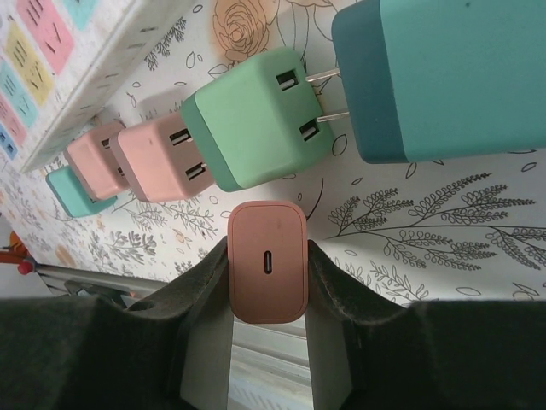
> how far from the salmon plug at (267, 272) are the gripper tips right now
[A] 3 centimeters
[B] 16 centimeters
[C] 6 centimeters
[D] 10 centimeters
[A]
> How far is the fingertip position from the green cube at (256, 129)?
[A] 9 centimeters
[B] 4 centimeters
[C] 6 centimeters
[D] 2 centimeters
[C]
